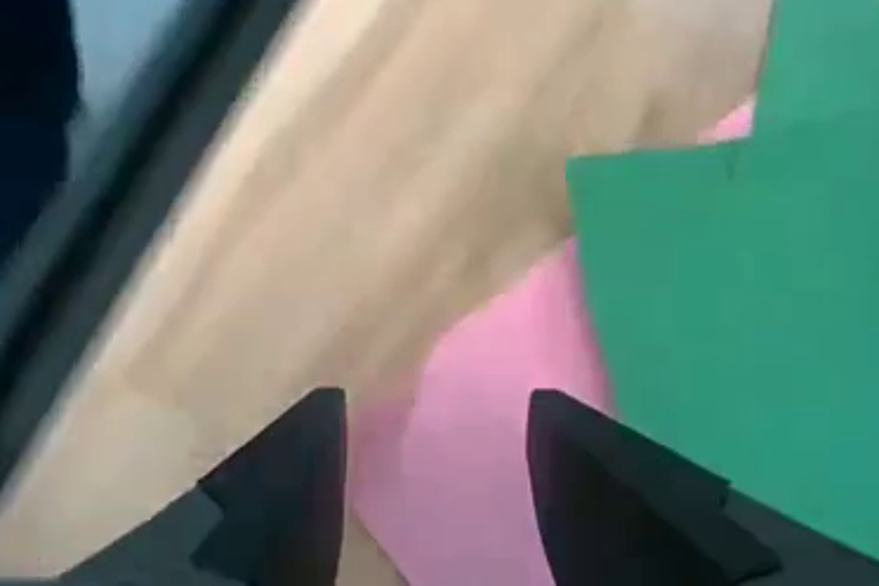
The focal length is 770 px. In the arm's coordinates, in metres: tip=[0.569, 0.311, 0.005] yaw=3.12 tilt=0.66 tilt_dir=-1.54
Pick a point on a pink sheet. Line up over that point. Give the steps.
Pink sheet: at (484, 516)
Where the gripper would land: (445, 442)
Gap right in the picture ≈ 0.006 m
Gap up in the picture ≈ -0.011 m
Picture right, in the arm's axes = (cos(yaw), sin(yaw)) = (cos(3.12), sin(3.12)) = (-1.000, 0.022)
Picture up, in the arm's axes = (-sin(yaw), cos(yaw)) = (-0.022, -1.000)
Move = gap right × picture right + gap up × picture up = 0.006 × (-1.000, 0.022) + (-0.011) × (-0.022, -1.000) = (-0.006, 0.011) m
Goal = tip + move = (0.569, 0.311) + (-0.006, 0.011) = (0.563, 0.322) m
Length of the move = √((-0.006)² + 0.011²) = 0.013 m
Already lined up (within 0.02 m)? 0.013 < 0.02, so yes
